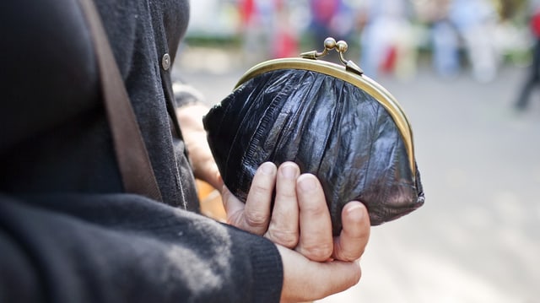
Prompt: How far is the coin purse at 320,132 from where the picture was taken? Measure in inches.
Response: 24.5 in.

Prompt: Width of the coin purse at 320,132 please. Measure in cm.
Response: 13.5 cm.

